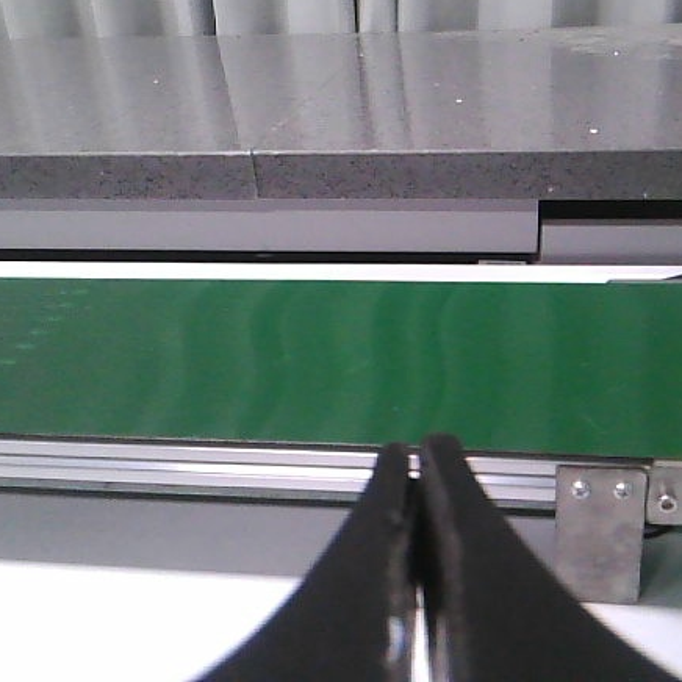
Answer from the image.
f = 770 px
Input: How wide do my fingers need to spread to hold the metal bracket located at 598,498? Tell me briefly.
Output: 0.032 m, roughly.
